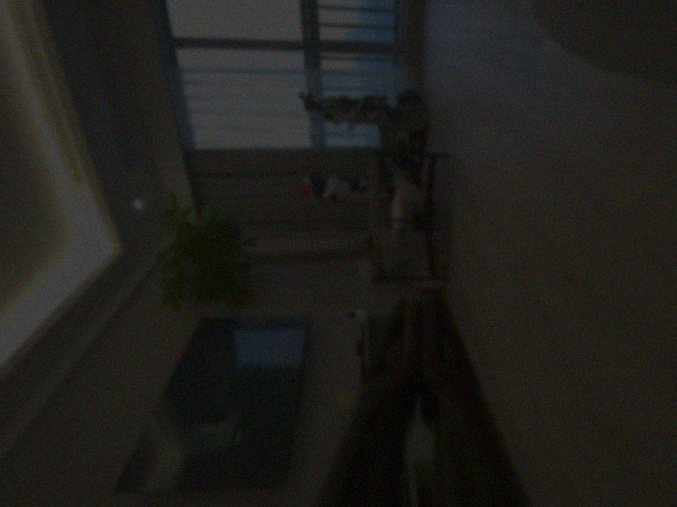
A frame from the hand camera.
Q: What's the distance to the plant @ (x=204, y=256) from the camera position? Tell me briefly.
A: The camera sees the plant @ (x=204, y=256) at a depth of 3.69 m.
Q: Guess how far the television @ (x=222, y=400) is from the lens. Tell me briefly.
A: From where the picture was taken, the television @ (x=222, y=400) is about 2.63 m away.
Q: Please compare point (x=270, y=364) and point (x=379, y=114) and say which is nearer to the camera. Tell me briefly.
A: Between point (x=270, y=364) and point (x=379, y=114), the one closer to the camera is point (x=270, y=364).
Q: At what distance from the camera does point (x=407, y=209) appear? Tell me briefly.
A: The depth of point (x=407, y=209) is 3.02 m.
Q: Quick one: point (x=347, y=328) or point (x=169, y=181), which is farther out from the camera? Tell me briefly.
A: Measured from the camera, the farther of point (x=169, y=181) and point (x=347, y=328) is point (x=169, y=181).
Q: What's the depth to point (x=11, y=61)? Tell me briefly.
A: The camera is separated from point (x=11, y=61) by 2.98 m.
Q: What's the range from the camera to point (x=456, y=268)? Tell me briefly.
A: Looking through the camera, point (x=456, y=268) is about 2.31 m away.
